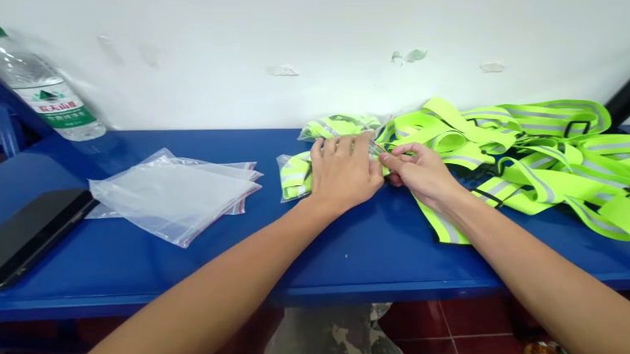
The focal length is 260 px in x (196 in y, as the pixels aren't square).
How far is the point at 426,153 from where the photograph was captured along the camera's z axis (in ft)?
1.027

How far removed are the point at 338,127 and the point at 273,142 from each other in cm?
16.2

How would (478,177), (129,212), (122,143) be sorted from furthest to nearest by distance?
(122,143) → (478,177) → (129,212)

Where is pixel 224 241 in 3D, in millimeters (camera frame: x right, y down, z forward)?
(-106, 101, 325)

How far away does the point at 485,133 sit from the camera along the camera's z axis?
1.358ft

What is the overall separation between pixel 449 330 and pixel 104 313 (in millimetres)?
978

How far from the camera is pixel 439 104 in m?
0.448

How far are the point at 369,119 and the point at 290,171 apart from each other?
0.691ft

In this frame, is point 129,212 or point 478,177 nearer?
point 129,212

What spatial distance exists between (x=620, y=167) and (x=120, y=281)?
69.5 centimetres

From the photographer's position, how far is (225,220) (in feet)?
1.129

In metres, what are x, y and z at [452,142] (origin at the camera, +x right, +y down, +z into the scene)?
(0.234, -0.078, 0.411)

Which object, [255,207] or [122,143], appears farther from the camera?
[122,143]

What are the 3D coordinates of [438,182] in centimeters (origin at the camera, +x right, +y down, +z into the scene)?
(13.7, 0.8, 27.1)

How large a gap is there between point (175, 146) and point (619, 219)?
0.736 metres

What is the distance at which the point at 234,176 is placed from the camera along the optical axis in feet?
1.285

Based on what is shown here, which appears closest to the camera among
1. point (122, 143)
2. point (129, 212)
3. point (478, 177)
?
point (129, 212)

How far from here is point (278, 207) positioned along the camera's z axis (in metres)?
0.361

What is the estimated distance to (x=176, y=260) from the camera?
12.56 inches

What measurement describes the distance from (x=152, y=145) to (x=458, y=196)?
0.625 m

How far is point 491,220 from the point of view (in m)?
0.242

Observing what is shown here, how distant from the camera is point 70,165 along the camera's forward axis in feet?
2.053
